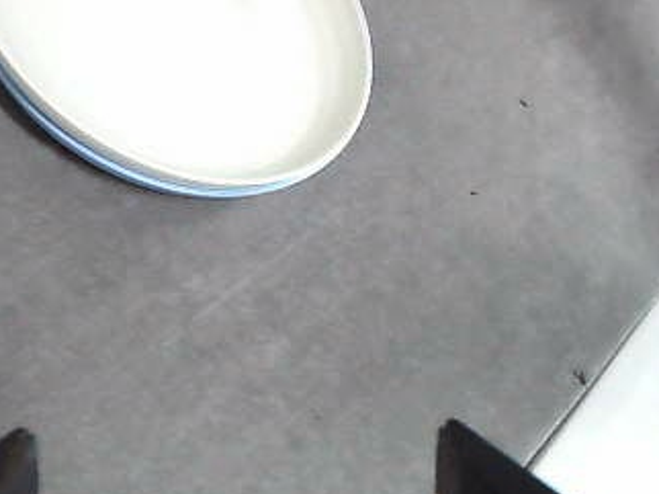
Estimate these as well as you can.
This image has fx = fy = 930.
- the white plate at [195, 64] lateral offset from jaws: left 0.023 m
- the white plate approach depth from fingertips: 0.342 m
